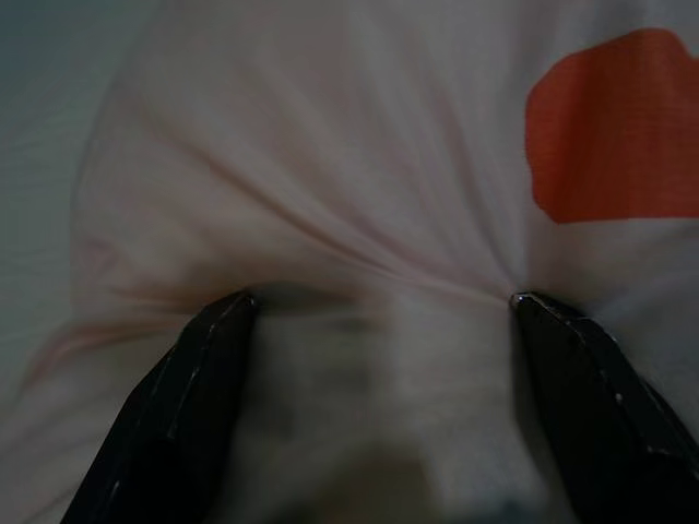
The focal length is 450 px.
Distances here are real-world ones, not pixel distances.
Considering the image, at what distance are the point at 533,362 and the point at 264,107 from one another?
8.0 cm

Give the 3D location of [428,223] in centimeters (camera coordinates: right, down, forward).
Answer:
(1.7, -0.9, 10.4)

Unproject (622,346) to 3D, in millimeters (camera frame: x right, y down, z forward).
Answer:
(56, 18, 94)

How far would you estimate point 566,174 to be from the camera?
3.97 inches

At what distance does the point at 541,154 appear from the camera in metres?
0.10

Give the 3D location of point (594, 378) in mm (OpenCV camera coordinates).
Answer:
(41, 20, 76)

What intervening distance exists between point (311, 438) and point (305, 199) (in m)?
0.05

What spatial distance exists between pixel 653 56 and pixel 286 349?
9.7 centimetres

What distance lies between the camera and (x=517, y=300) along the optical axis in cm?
10.4

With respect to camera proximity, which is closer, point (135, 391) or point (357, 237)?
point (135, 391)

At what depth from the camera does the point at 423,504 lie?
84 mm

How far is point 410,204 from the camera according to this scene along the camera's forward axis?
0.10 metres

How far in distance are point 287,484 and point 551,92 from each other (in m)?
0.10

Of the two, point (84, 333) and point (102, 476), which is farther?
point (84, 333)

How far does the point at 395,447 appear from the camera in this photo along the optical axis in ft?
0.30

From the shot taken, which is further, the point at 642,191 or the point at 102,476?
the point at 642,191

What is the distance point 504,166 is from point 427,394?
0.05 m

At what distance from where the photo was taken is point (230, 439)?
9.1cm

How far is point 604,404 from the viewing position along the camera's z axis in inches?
2.91

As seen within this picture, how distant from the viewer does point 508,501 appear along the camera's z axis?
3.35 inches

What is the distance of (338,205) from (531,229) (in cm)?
4.8
